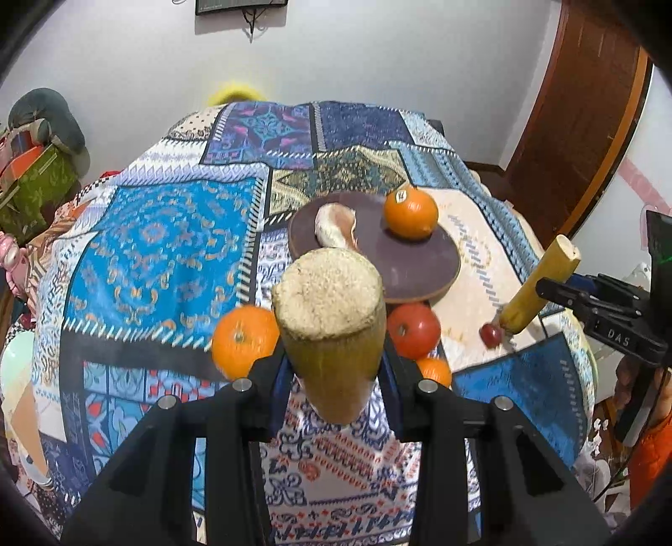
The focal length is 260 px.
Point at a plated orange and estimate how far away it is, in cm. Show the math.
Position in the image: (410, 213)
Endpoints: (385, 200), (435, 227)
Apparent size = sqrt((435 - 385)^2 + (227 - 200)^2) = 57 px
True size: about 6.6 cm
Distance from the camera = focal length * true size / apparent size = 260 * 6.6 / 57 = 30.1 cm
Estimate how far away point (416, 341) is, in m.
0.187
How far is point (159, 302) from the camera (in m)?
0.200
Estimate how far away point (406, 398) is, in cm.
7.4
